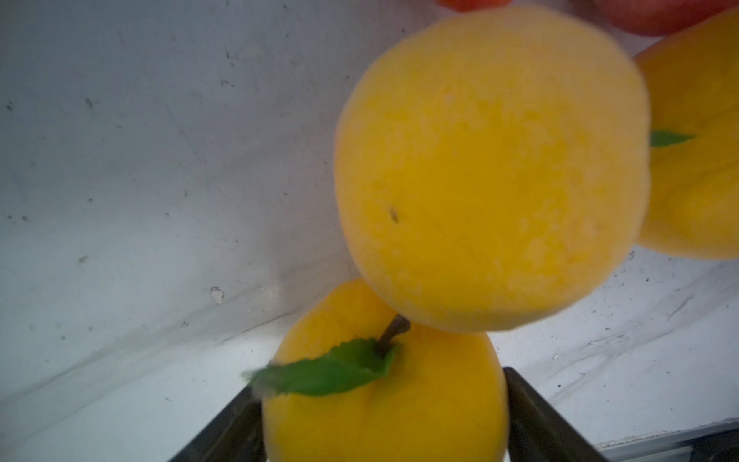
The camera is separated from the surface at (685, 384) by 0.179 m.
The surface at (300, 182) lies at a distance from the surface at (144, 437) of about 0.139 m.
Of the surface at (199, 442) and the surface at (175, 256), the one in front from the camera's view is the surface at (199, 442).
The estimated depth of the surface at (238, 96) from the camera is 0.094 m.
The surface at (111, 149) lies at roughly 0.092 m from the camera.
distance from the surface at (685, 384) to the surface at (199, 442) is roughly 0.285 m
